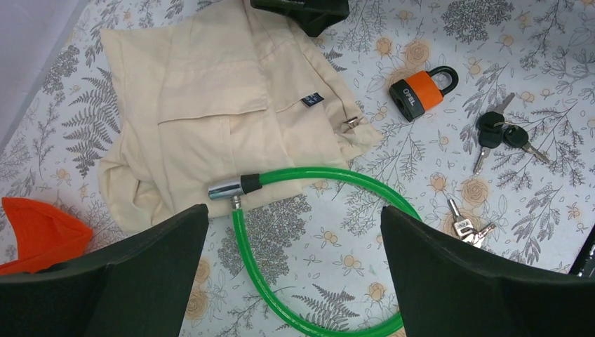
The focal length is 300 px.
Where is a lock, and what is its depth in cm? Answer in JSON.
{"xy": [416, 94], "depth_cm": 32.5}
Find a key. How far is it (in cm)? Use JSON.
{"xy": [515, 133], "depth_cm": 32.0}
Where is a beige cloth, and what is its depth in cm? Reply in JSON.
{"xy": [215, 74], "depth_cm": 33.1}
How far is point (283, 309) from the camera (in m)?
0.33
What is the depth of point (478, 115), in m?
0.34
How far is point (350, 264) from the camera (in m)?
0.34
